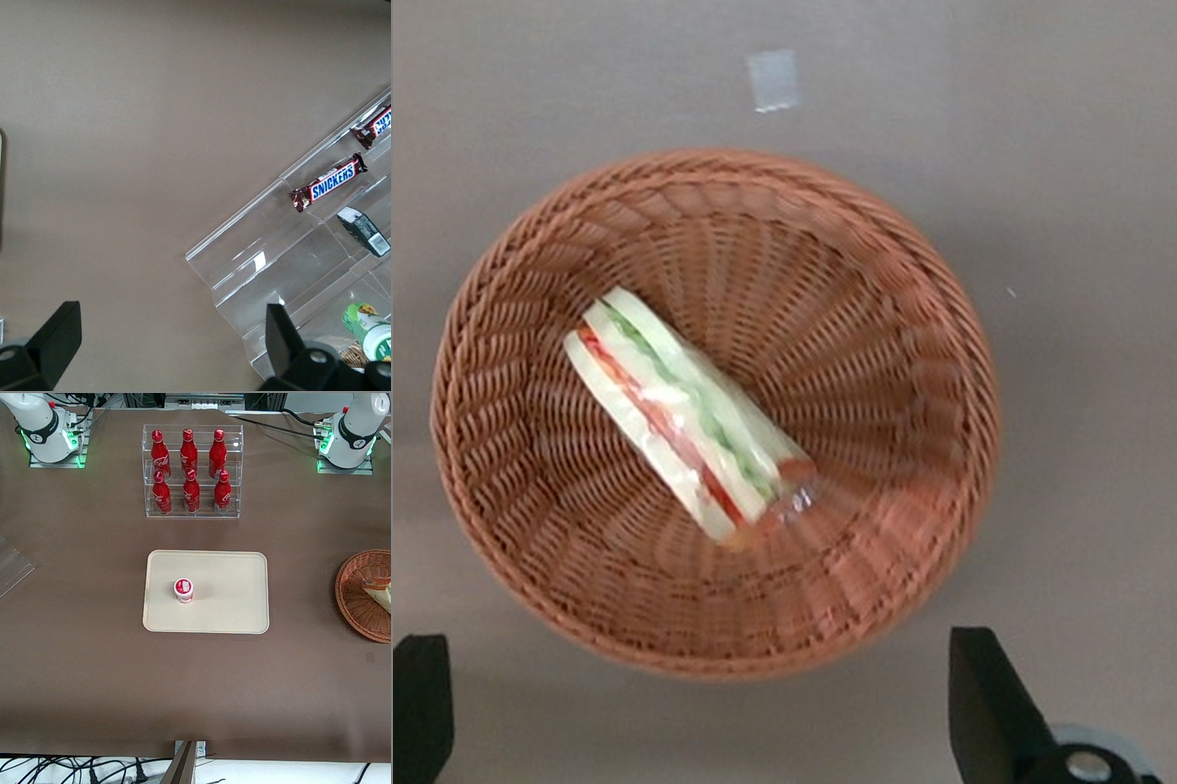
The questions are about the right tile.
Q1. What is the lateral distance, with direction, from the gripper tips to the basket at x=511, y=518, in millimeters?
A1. Left: 125mm

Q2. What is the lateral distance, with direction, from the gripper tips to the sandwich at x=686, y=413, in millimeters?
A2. Left: 20mm

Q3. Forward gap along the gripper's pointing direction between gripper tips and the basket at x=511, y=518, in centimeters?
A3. ~30.3cm

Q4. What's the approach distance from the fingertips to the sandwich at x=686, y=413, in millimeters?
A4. ~239mm

